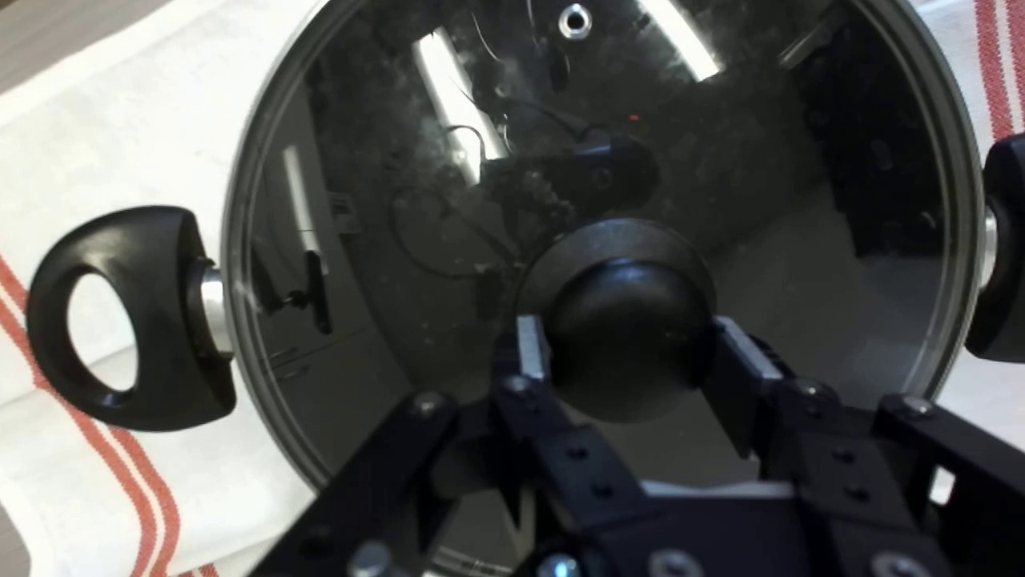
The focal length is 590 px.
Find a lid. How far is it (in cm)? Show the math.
Pixel: (475, 125)
Opposite edges: (224, 257), (974, 151)
Size in pixels = sqrt((974 - 224)^2 + (257 - 151)^2) = 757 px
Real size ≈ 24.1 cm
Depth = focal length * real size / size in pixels = 590 * 24.1 / 757 = 18.8 cm
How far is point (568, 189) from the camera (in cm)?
17.7
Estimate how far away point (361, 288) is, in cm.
19.1
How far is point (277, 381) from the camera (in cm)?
20.4
